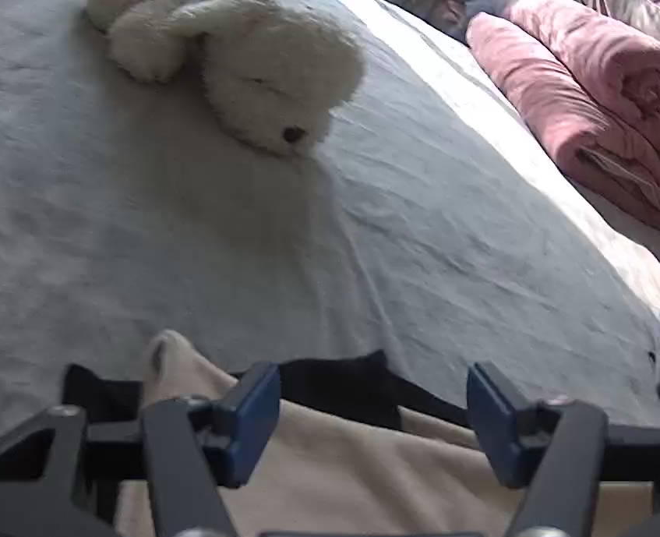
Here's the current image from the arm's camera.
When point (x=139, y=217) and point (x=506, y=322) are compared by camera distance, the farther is point (x=506, y=322).
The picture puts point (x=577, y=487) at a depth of 7.2 cm.
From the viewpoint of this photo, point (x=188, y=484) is 7.6 cm away.
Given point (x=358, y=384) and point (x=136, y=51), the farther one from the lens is point (x=136, y=51).
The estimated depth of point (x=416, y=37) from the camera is 118.6 cm.
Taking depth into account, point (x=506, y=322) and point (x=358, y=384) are 21.6 cm apart.
